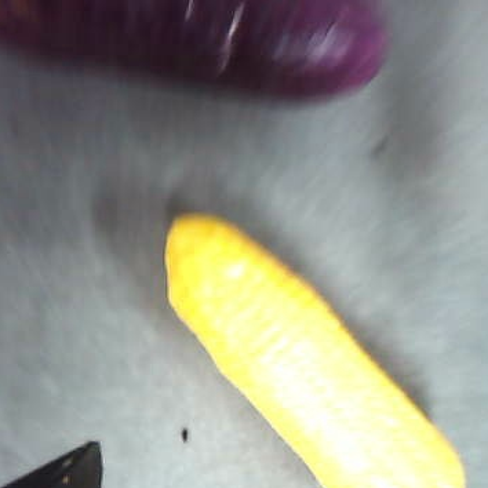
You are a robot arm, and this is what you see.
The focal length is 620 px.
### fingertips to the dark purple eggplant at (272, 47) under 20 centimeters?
yes

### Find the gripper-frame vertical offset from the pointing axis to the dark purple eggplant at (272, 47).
up: 8.5 centimeters

